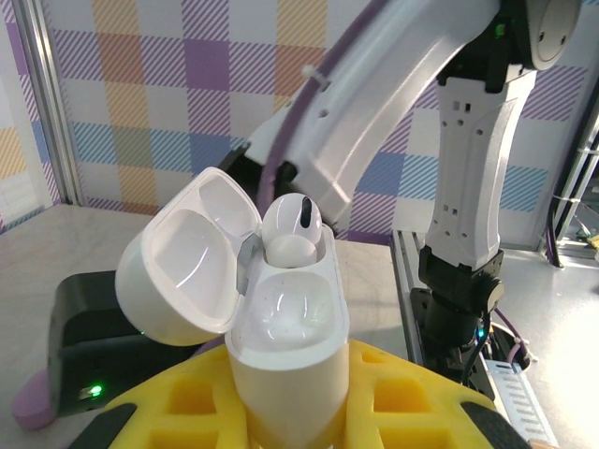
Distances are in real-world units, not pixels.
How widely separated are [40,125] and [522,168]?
0.968 meters

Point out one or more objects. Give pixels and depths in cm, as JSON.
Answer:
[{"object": "case", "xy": [285, 374], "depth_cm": 6.2}]

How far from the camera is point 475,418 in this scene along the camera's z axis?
0.211 feet

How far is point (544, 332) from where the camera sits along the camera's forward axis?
51.6 cm

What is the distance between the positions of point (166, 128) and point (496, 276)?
2.169ft

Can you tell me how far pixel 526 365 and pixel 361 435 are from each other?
50.7cm

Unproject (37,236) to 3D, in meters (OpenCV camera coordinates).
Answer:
(-0.468, 0.019, 0.664)

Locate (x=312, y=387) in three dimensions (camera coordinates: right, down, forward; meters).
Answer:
(0.003, 0.028, 0.064)

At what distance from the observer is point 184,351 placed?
202 mm

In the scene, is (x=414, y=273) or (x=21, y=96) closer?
(x=414, y=273)

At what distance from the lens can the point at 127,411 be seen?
0.219ft

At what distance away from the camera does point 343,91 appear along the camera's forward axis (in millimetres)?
204

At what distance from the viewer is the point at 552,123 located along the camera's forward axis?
2.104 ft

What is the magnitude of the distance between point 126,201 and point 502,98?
0.796 meters

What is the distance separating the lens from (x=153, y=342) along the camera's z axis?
190mm

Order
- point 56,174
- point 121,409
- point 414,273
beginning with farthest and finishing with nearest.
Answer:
point 56,174, point 414,273, point 121,409

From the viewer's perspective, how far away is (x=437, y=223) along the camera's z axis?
0.404 meters
